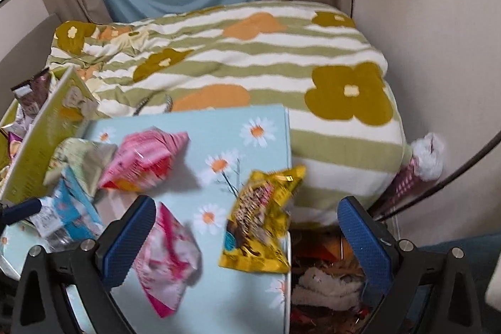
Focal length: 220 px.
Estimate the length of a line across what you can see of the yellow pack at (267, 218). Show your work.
Real size ≈ 6.2 cm
Edge pixels: (230, 212), (289, 222)
Size in the image = √((289 - 230)² + (222 - 212)²) = 60 px
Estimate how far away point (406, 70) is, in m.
0.671
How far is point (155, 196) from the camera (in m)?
0.271
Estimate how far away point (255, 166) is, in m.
0.280
